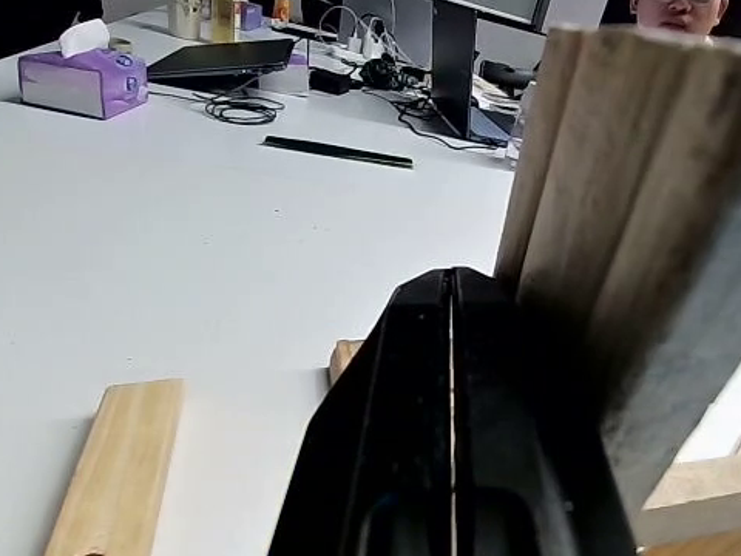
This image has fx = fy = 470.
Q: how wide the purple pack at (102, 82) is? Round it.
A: 8 centimeters
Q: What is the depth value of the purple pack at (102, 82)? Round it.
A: 58 centimeters
